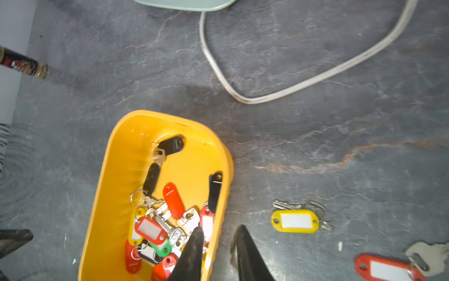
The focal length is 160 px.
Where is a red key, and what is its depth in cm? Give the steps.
Location: (147, 227)
Endpoints: (136, 221), (165, 240)
Apparent span = √((165 − 136)² + (240 − 221)²) = 35 px
Real span ≈ 5.0 cm
Depth = focal length × real span ÷ apparent span = 160 × 5.0 ÷ 35 = 22.9 cm
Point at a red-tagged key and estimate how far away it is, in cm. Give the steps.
Location: (172, 197)
Endpoints: (166, 184), (180, 217)
Apparent span = √((180 − 166)² + (217 − 184)²) = 36 px
Real span ≈ 4.9 cm
Depth = focal length × real span ÷ apparent span = 160 × 4.9 ÷ 36 = 21.8 cm
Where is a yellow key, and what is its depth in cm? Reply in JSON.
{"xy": [289, 220], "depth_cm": 17.7}
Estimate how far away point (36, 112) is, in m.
0.39
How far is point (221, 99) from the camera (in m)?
0.22
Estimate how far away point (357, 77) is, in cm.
16.9
